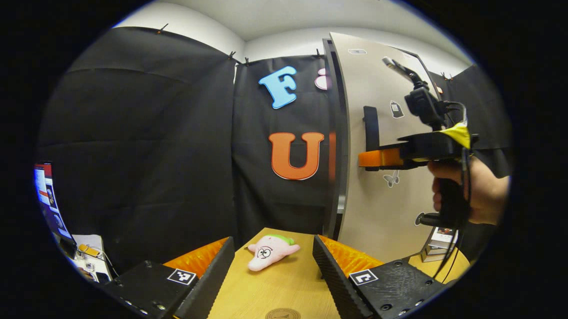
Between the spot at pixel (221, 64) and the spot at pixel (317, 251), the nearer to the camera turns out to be the spot at pixel (317, 251).
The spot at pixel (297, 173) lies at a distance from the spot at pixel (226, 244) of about 733 millimetres.
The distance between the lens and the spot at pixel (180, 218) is 650 millimetres.
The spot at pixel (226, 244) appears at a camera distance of 113 millimetres.
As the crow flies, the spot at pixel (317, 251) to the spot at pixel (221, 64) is 1123 millimetres.
